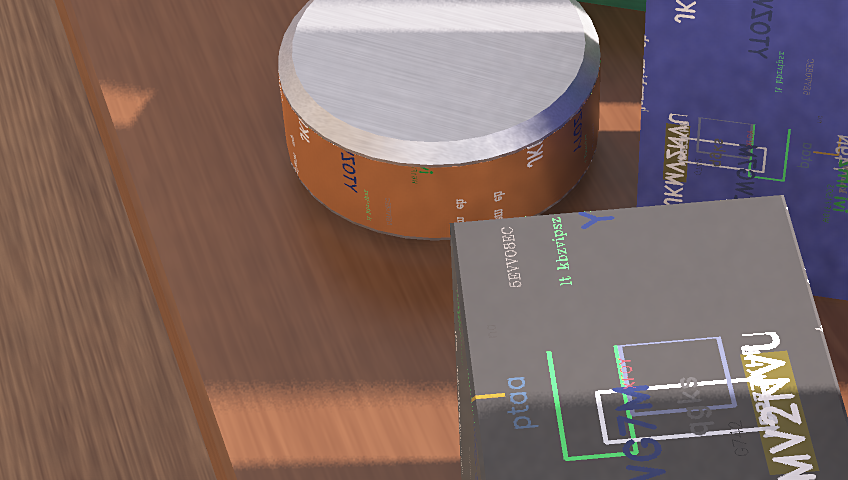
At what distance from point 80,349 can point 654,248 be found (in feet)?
3.34

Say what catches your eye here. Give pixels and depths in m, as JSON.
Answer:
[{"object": "can", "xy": [439, 108], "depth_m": 0.521}]

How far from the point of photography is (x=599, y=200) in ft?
1.79

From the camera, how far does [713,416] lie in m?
0.38

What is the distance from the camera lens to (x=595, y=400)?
386mm

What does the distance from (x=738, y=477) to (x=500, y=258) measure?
0.07 meters

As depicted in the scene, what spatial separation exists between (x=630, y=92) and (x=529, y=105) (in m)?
0.06

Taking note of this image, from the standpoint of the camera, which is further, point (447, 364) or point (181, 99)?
point (181, 99)

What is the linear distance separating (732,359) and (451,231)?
65 millimetres

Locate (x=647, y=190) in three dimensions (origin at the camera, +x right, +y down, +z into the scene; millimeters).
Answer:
(55, -12, 505)

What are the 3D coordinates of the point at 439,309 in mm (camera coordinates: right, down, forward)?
(4, 18, 520)

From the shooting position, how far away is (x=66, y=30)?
2.094ft

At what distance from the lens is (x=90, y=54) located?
59.5cm

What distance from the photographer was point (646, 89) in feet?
1.58

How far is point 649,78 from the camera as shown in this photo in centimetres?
47.9

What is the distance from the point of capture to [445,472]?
0.48 meters

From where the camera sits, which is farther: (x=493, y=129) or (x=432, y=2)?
(x=432, y=2)

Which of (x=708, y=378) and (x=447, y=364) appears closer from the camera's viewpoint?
(x=708, y=378)
